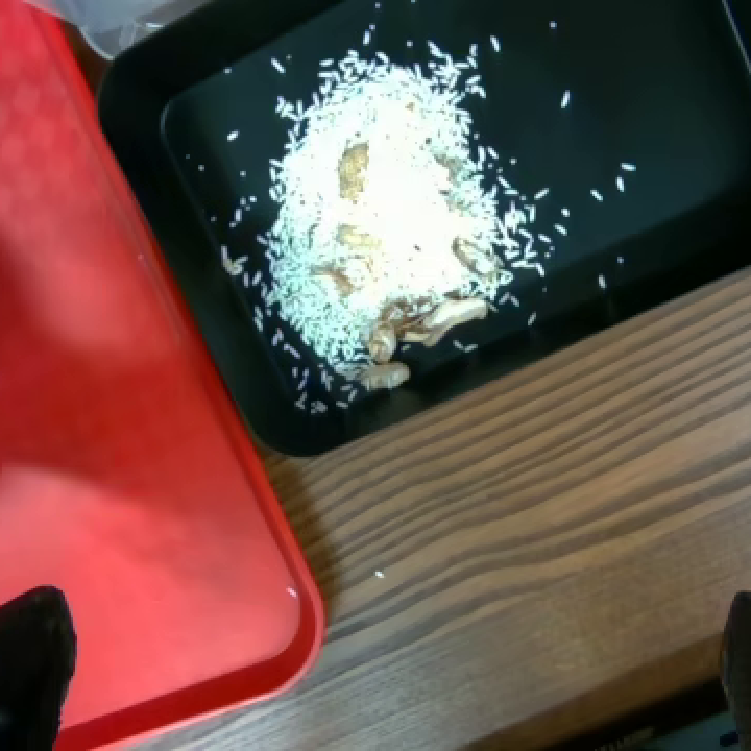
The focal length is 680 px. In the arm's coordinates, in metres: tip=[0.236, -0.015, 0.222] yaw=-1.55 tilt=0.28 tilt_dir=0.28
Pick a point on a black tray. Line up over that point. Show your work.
Black tray: pixel (701, 76)
Spot straight below the gripper: (434, 377)
Offset right in the image ≈ 0.113 m
Offset up in the image ≈ 0.132 m
Image right, in the arm's axes = (cos(yaw), sin(yaw)) = (cos(-1.55), sin(-1.55)) = (0.021, -1.000)
Image up, in the arm's axes = (-sin(yaw), cos(yaw)) = (1.000, 0.021)
Move = offset right × image right + offset up × image up = 0.113 × (0.021, -1.000) + 0.132 × (1.000, 0.021) = (0.134, -0.110) m
New position = tip + move = (0.236, -0.015) + (0.134, -0.110) = (0.370, -0.125) m
Length of the move = √(0.134² + (-0.110)²) = 0.173 m
Lined up to begin with (within 0.02 m)? 0.173 ≥ 0.02, so no
